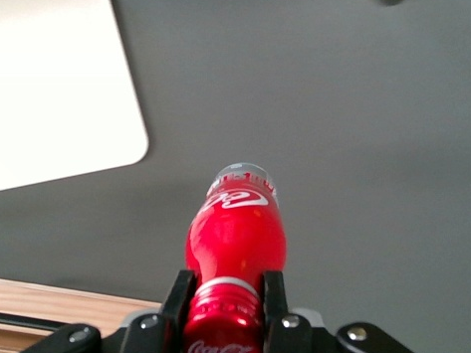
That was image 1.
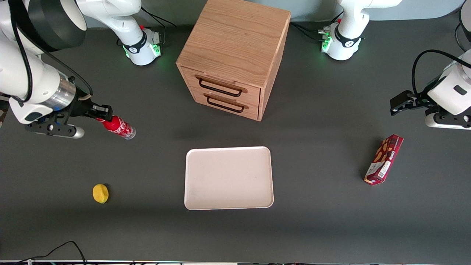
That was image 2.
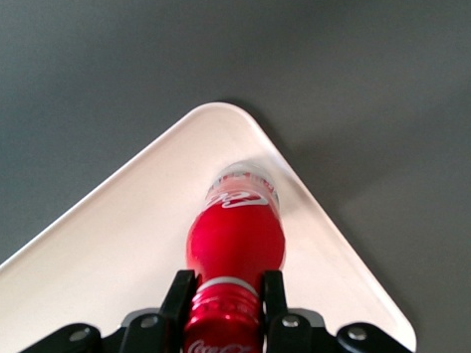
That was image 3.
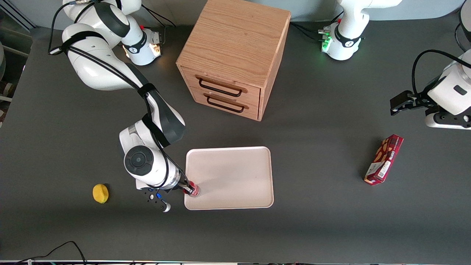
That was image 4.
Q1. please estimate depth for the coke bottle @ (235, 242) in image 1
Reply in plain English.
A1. Around 156 mm.

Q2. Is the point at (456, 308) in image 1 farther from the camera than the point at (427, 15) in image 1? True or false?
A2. true

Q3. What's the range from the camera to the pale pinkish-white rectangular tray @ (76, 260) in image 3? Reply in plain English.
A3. Approximately 324 mm.

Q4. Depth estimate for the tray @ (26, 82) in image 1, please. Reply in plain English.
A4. Looks like 522 mm.

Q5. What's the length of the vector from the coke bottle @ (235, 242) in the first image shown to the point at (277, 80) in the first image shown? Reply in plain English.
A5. Just about 402 mm.

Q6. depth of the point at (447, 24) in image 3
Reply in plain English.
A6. Estimated at 270 mm.

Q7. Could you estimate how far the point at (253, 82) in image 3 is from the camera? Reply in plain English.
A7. 290 mm from the camera.

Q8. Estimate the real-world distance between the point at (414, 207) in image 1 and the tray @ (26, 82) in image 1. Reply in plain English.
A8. Looks like 583 mm.

